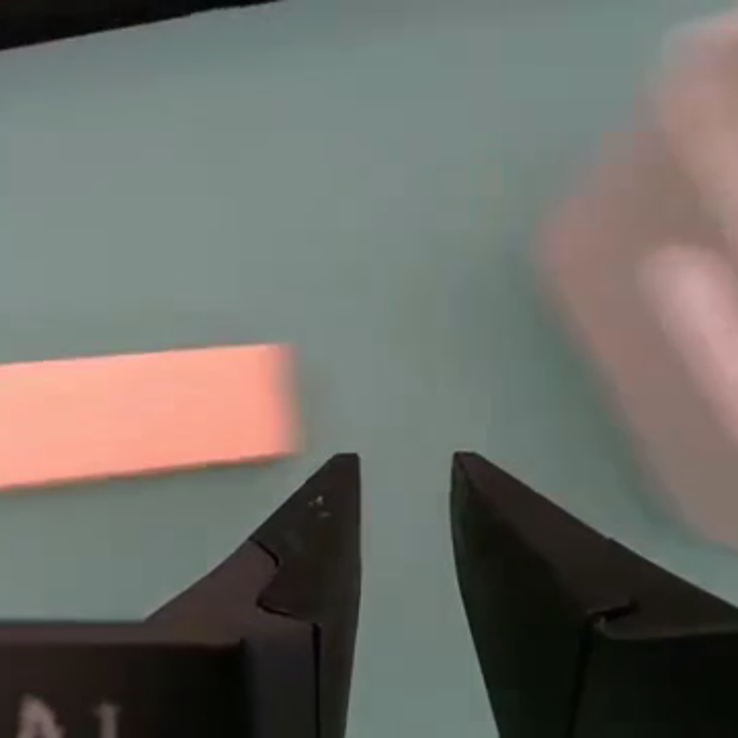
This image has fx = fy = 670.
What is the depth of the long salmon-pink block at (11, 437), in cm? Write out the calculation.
Actual size ≈ 2.9 cm
Edges: (5, 365), (16, 487)
Size in the image = sqrt((16 - 5)^2 + (487 - 365)^2) = 122 px
Distance = focal length * actual size / size in the image = 670 * 2.9 / 122 = 15.9 cm
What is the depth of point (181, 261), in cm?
18.8
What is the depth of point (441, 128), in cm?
22.0
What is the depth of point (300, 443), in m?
0.185
